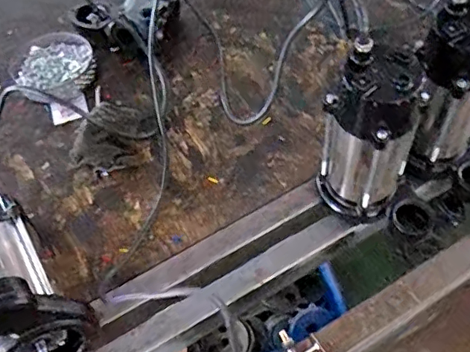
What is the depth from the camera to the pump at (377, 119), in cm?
65.4
